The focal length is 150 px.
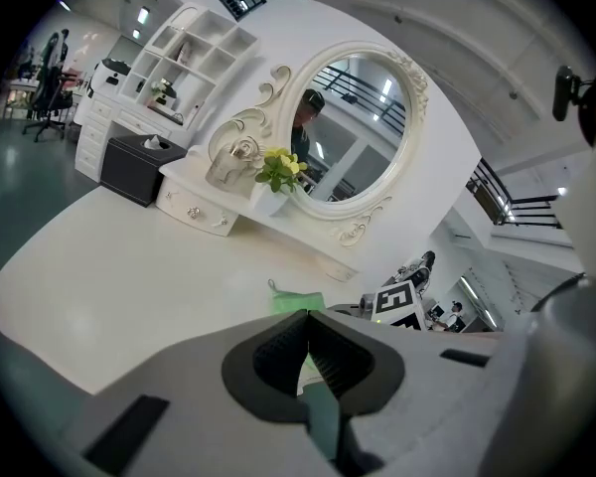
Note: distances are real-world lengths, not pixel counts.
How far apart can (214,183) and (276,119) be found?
21.3 centimetres

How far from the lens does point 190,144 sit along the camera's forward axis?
1.26m

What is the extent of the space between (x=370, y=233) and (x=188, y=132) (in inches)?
69.29

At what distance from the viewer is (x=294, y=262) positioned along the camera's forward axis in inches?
18.60

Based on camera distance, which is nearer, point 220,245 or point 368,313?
point 368,313

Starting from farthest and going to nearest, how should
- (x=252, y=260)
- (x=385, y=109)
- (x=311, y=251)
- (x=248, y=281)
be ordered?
(x=385, y=109) → (x=311, y=251) → (x=252, y=260) → (x=248, y=281)

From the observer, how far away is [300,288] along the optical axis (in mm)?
375

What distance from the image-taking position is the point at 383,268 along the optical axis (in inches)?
33.06

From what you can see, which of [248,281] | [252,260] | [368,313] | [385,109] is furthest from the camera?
[385,109]

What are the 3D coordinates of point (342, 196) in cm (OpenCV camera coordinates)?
(96.0, -92.4, 311.4)

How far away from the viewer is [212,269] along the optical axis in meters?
0.24

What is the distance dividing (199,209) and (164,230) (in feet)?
0.25

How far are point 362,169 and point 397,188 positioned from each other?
106.99 inches

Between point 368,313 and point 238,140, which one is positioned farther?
point 238,140

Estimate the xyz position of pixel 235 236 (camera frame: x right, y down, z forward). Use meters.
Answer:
(-0.160, -0.006, 0.373)

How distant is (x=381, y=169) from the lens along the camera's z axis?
2.68 m

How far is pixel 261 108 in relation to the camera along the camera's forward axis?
0.28m

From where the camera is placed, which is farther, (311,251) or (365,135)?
(365,135)

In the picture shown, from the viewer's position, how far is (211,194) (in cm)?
25.9

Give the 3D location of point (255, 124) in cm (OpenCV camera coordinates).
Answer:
(-10.4, -27.5, 30.5)

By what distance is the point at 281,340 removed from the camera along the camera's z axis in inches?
2.88

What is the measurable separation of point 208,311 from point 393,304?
0.25 meters

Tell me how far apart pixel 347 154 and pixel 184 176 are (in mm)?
3252
